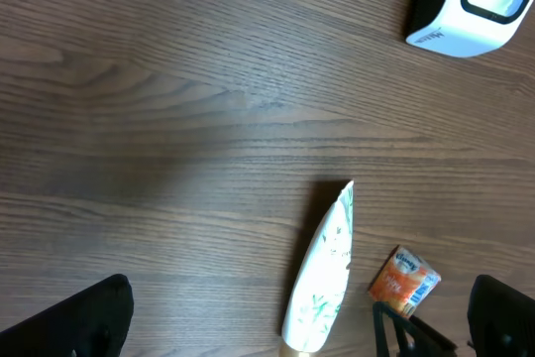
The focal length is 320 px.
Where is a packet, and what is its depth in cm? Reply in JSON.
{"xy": [406, 281], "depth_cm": 37.5}
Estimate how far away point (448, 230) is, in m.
0.426
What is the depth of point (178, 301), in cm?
33.9
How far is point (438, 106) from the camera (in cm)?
37.2
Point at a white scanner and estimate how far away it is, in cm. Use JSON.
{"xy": [462, 28], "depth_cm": 28.9}
